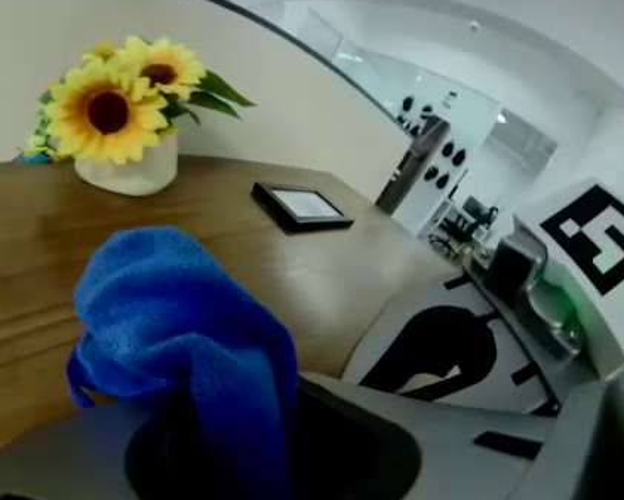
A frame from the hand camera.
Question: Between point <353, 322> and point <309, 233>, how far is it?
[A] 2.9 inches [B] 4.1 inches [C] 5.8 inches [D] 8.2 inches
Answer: [C] 5.8 inches

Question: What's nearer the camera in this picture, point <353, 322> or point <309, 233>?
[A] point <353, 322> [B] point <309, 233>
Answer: [A] point <353, 322>

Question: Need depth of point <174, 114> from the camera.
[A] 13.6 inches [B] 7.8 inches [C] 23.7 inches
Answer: [B] 7.8 inches

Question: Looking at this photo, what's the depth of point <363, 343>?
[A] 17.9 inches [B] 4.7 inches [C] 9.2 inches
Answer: [B] 4.7 inches

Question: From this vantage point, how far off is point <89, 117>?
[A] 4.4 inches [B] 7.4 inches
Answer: [A] 4.4 inches

